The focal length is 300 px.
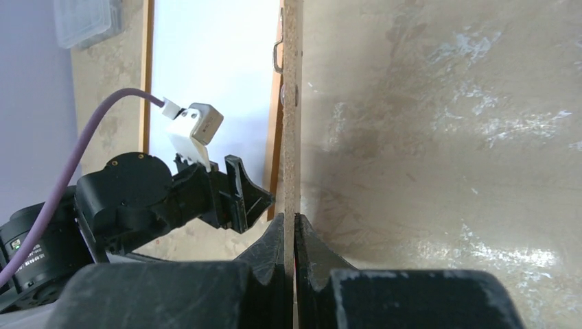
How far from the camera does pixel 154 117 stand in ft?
2.019

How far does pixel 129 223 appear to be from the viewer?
0.878 ft

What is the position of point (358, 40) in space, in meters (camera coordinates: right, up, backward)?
(0.084, 0.174, -0.400)

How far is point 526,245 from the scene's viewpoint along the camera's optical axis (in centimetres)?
33.0

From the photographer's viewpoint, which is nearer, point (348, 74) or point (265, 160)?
point (348, 74)

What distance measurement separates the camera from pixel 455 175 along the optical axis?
0.359 m

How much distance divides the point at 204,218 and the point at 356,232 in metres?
0.211

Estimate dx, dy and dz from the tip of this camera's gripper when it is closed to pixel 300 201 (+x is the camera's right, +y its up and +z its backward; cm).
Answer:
(0.9, -2.5, -31.7)

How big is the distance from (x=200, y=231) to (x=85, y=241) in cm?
31.3

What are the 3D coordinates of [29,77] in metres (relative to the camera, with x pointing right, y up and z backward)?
(-0.632, 0.215, -0.696)

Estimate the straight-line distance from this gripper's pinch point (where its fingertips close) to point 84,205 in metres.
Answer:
0.203

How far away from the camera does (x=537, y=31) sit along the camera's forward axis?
1.016 ft

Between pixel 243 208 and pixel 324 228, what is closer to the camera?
pixel 243 208

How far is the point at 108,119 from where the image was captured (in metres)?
0.697

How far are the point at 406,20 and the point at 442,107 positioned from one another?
11.8 cm

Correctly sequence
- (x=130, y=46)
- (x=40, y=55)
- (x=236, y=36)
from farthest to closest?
(x=40, y=55)
(x=130, y=46)
(x=236, y=36)

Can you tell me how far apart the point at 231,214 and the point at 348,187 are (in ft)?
0.547

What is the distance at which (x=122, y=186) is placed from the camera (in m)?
0.249

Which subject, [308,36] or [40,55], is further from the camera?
[40,55]

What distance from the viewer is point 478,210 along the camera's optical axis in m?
0.350

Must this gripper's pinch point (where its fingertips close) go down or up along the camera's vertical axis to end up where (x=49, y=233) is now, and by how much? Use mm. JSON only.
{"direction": "down", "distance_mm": 31}

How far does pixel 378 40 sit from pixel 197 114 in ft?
0.819

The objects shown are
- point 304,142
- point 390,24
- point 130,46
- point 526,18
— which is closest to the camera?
point 526,18

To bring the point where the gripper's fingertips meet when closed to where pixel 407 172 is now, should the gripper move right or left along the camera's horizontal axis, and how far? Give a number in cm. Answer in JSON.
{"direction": "right", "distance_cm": 14.5}

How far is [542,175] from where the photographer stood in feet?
1.045

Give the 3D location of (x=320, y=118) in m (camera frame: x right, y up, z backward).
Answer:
(0.036, 0.073, -0.437)

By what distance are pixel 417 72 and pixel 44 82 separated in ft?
2.784
